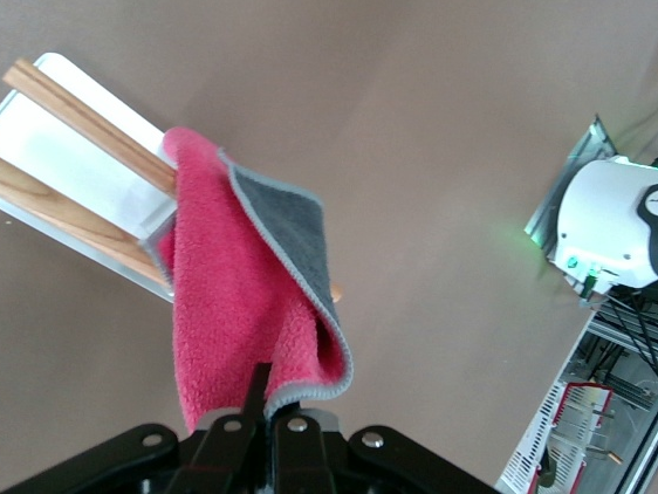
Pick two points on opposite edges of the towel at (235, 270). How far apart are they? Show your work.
Physical size: about 6.2 cm
Edges: (173, 280), (326, 257)
Size in pixels = sqrt((326 - 173)^2 + (280 - 257)^2) = 155 px
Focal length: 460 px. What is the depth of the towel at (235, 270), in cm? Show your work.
Depth = focal length * physical size / size in pixels = 460 * 6.2 / 155 = 18.4 cm
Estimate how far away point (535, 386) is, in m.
0.685
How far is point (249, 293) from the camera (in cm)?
18.0
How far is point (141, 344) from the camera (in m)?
0.369
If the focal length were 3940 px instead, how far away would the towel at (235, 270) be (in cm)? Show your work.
Depth = focal length * physical size / size in pixels = 3940 * 6.2 / 155 = 157.6 cm
